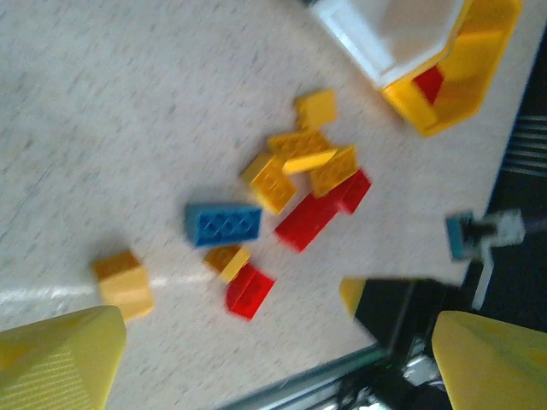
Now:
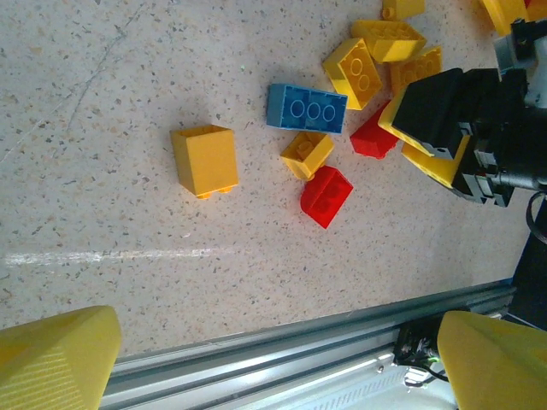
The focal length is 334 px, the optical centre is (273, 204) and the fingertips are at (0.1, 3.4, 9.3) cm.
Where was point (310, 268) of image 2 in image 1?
[242, 349]
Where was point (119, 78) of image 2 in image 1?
[31, 229]
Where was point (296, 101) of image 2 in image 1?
[209, 223]
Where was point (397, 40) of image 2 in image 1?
[307, 154]
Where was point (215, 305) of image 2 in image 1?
[144, 403]
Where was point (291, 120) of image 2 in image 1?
[207, 238]
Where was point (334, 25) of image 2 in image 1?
[249, 142]
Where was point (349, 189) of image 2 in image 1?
[271, 283]
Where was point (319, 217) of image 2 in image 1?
[243, 310]
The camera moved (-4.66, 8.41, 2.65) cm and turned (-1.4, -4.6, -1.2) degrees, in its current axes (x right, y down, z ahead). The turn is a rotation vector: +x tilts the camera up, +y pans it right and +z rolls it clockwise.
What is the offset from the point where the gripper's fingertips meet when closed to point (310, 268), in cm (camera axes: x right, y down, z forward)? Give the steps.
Match in image 1: (242, 349)
Lens distortion: small
Without the rotation = (242, 349) rotated by (1.4, 4.6, 1.2) degrees = (266, 338)
Shift in y = 338 - 268 = 70 px
Pixels from centre = 338 - 204 = 134 px
Depth = (focal length * move down - pixels from centre * move ahead) / shift = (334 * 8.41 - 134 * 2.65) / 70 = (2808.94 - 355.1) / 70 = 2453.84 / 70 = 35.1 cm
Right of the camera = (x - centre x) * depth / focal length = (310 - 273) * 35.1 / 334 = 3.9 cm
Down from the camera = (y - centre y) * depth / focal length = (268 - 204) * 35.1 / 334 = 6.7 cm
From the fingertips = (right, down, depth) - fingertips = (3.9, 6.7, 35.1) - (0.1, 3.4, 9.3) = (3.8, 3.3, 25.8) cm
Between the fingers? no
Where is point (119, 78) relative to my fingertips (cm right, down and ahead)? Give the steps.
Match in image 1: (31, 229)
Lens distortion: small
Without the rotation = (31, 229) rotated by (1.4, 4.6, 1.2) degrees = (70, 215)
Shift in y = 215 - 78 = 137 px
Pixels from centre = 215 - 204 = 11 px
Depth = (focal length * move down - pixels from centre * move ahead) / shift = (334 * 8.41 - 11 * 2.65) / 137 = (2808.94 - 29.15) / 137 = 2779.79 / 137 = 20.3 cm
Right of the camera ≈ -9.5 cm
Down from the camera ≈ -7.8 cm
From the fingertips = (right, down, depth) - fingertips = (-9.5, -7.8, 20.3) - (0.1, 3.4, 9.3) = (-9.6, -11.2, 11.0) cm
Between the fingers? no
